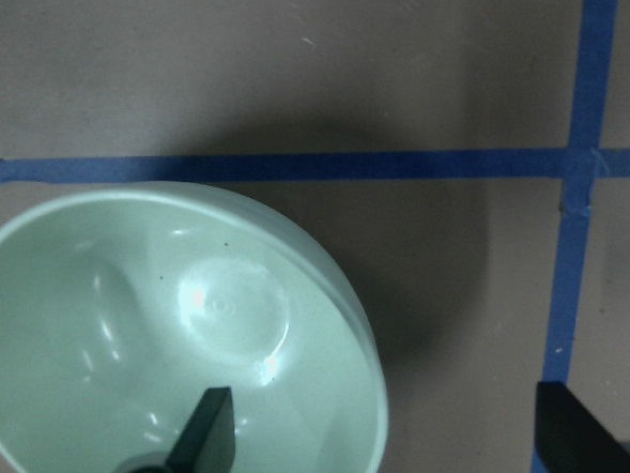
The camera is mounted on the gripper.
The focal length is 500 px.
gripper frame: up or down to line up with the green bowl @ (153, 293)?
Up
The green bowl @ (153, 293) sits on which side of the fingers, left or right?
Left
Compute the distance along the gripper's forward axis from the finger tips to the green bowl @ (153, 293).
0.035 m
